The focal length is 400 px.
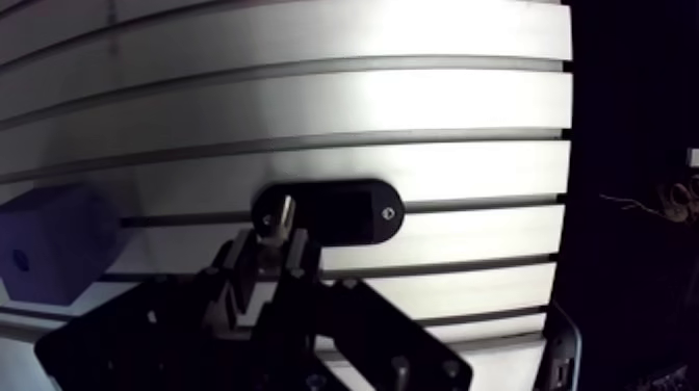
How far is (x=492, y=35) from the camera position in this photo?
236 millimetres

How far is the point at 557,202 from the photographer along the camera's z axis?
279 millimetres

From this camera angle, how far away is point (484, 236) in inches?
11.19

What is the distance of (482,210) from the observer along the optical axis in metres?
0.278

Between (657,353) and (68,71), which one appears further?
(657,353)

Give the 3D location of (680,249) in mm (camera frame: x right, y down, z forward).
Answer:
(1546, 197, 1347)

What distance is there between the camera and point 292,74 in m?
0.252

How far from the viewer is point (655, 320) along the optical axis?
1467 millimetres

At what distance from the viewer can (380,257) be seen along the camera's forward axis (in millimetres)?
290

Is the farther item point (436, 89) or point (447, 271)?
point (447, 271)

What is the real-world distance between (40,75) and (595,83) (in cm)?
144.4

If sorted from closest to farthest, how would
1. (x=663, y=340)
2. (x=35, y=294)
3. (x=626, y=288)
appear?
(x=35, y=294)
(x=626, y=288)
(x=663, y=340)

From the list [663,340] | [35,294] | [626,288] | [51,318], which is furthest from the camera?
[663,340]

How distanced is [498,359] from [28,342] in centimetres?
48.9

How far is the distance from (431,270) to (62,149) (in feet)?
1.025

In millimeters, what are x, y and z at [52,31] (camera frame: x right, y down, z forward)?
(-233, -139, 231)

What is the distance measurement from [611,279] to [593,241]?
9.39 inches

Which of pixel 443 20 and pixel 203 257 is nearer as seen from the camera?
pixel 443 20

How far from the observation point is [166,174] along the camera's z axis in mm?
270

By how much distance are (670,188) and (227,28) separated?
1.633 meters

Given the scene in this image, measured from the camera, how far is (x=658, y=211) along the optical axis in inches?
49.68

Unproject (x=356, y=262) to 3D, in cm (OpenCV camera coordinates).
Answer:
(0.8, 4.1, 29.2)

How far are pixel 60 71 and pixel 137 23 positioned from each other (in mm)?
78
